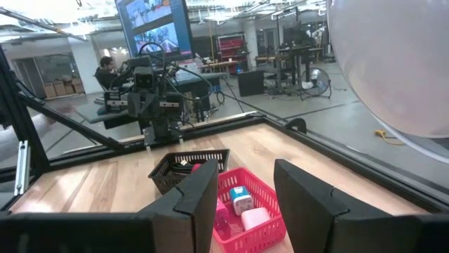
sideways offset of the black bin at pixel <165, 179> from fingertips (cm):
left 12.9
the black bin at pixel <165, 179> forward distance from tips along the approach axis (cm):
28.9
